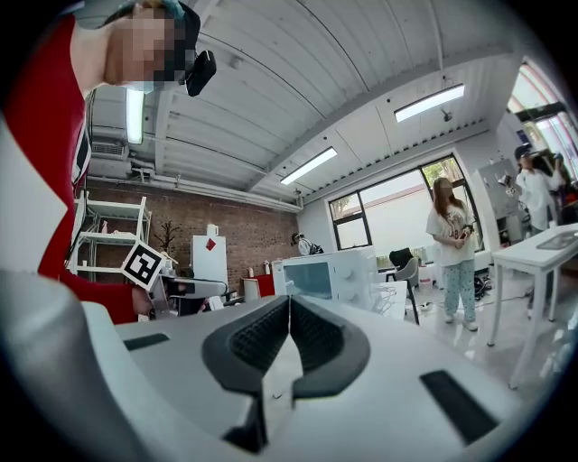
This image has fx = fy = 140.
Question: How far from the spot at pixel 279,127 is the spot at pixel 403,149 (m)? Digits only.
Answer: 2.71

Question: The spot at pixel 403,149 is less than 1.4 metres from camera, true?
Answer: No.

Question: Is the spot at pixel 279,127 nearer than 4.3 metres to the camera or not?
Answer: Yes.

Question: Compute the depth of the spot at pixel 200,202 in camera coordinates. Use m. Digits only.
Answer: 2.55

